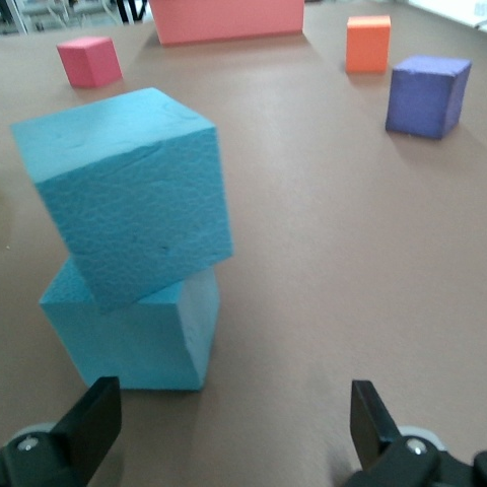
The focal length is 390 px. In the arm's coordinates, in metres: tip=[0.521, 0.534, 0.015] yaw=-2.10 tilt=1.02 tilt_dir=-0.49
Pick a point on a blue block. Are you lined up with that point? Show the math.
Blue block: pixel (428, 85)
Going straight down, the gripper lands at: (246, 419)
Offset right in the picture ≈ 0.171 m
Offset up in the picture ≈ 0.286 m
Picture right, in the arm's axes = (cos(yaw), sin(yaw)) = (cos(-2.10), sin(-2.10)) = (-0.505, -0.863)
Picture up, in the arm's axes = (-sin(yaw), cos(yaw)) = (0.863, -0.505)
Move = offset right × picture right + offset up × picture up = 0.171 × (-0.505, -0.863) + 0.286 × (0.863, -0.505) = (0.160, -0.292) m
New position = tip + move = (0.521, 0.534) + (0.160, -0.292) = (0.681, 0.242) m
Distance to move = √(0.160² + (-0.292)²) = 0.333 m
Lined up (within 0.02 m)? 0.333 ≥ 0.02, so no
